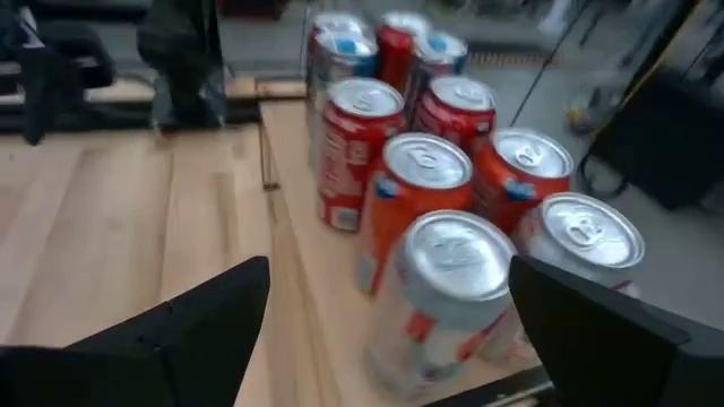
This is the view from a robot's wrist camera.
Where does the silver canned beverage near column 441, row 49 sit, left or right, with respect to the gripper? right
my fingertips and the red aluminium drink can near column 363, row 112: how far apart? 0.17 meters
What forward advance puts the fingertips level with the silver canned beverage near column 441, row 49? 0.26 meters
